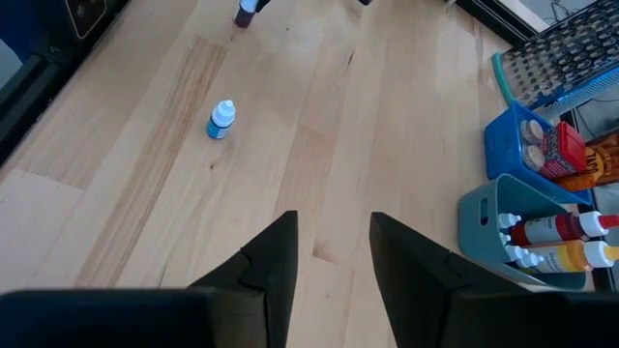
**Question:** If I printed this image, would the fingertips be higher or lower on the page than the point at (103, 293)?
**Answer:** Higher

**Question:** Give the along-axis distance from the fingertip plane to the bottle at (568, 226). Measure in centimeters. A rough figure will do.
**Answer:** About 22 cm

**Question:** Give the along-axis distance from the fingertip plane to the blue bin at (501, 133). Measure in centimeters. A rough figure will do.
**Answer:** About 34 cm

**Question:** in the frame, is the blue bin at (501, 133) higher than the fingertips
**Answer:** Yes

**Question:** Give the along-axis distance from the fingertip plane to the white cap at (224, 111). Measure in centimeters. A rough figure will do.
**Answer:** About 16 cm

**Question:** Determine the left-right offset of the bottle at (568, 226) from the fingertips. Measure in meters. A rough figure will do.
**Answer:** 0.29 m to the right

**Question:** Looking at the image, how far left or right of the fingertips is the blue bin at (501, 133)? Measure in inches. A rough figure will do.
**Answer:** 10 in to the right

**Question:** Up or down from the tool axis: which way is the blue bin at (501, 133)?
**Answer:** Down

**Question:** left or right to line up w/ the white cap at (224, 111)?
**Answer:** Left

